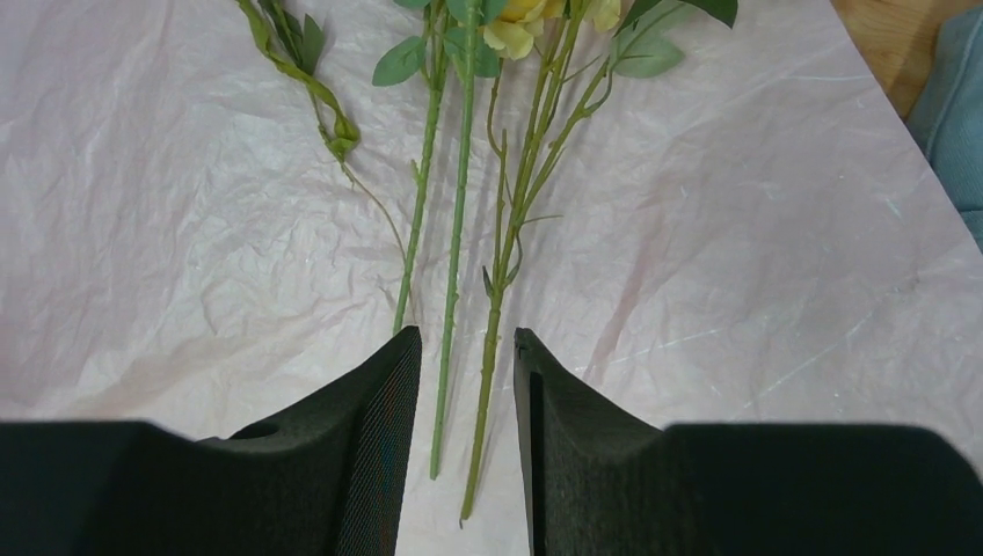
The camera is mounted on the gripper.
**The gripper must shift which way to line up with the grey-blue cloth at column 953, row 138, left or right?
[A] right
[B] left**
[A] right

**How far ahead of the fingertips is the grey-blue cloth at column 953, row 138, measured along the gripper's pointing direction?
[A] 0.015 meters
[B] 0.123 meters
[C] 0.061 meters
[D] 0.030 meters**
[B] 0.123 meters

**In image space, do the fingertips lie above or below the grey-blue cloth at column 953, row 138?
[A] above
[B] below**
[B] below

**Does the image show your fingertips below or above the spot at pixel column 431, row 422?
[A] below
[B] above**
[B] above

